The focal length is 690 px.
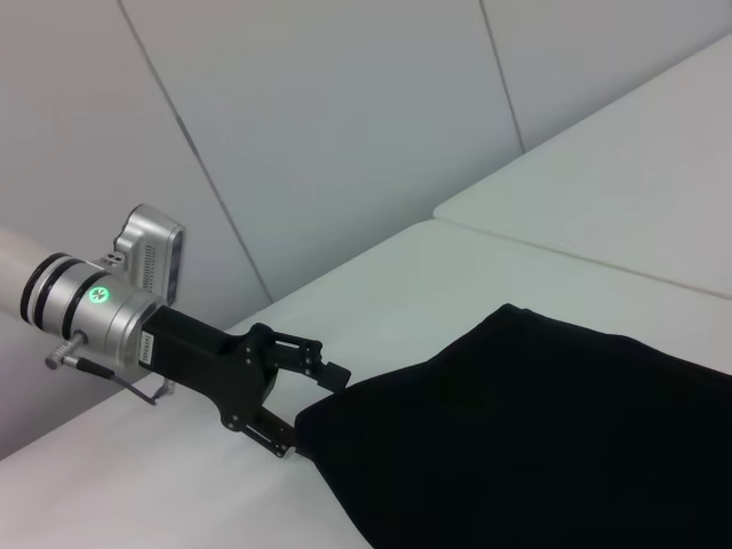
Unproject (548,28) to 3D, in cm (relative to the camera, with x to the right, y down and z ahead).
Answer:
(22.5, -31.9, 89.6)

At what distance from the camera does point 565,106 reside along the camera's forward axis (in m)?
0.94

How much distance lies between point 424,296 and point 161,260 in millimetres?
256

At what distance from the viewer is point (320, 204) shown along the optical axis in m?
0.85

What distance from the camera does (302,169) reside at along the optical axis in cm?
83.0

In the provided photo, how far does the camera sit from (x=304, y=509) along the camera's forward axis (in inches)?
18.42

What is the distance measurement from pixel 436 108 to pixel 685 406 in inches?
21.73

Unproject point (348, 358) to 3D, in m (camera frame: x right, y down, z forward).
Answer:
(-0.022, 0.074, 0.621)

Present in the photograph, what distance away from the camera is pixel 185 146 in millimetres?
772

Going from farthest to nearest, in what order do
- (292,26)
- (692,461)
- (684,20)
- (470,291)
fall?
(684,20), (292,26), (470,291), (692,461)

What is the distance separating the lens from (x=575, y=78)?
936 millimetres

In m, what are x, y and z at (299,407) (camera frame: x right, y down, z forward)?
(-0.062, 0.110, 0.581)

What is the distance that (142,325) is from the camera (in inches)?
18.87

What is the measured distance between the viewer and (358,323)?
0.68 m

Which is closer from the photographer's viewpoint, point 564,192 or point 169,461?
point 169,461

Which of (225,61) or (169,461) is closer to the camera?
(169,461)

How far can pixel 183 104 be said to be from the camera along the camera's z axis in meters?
0.76

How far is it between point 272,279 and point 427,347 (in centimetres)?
32.6

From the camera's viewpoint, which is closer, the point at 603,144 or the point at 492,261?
the point at 492,261

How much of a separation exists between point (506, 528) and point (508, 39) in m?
0.67

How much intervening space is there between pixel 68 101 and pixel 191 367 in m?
0.38

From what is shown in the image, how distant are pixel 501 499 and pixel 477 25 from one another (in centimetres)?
63.4

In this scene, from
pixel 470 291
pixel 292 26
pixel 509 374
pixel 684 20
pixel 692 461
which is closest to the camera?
pixel 692 461
